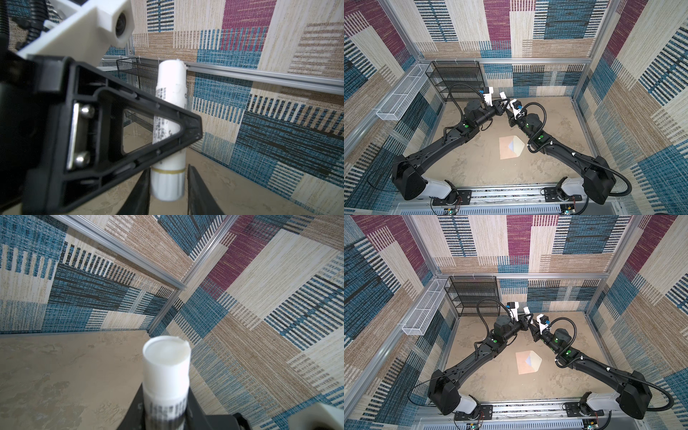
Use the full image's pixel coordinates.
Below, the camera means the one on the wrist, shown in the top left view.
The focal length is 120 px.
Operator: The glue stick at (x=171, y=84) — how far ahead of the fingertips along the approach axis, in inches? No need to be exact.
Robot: About 1 in.
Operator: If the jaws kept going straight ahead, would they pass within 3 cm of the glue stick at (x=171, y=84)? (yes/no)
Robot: No.
